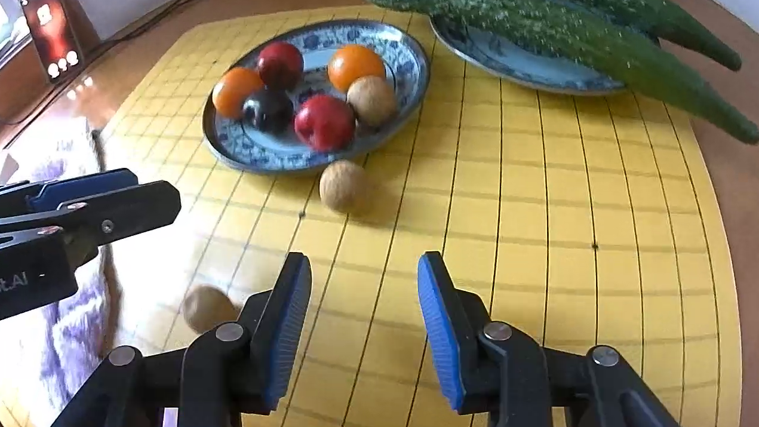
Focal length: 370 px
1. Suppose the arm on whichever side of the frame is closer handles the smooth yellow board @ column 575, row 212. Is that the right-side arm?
yes
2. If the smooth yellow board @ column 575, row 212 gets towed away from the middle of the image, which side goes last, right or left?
left
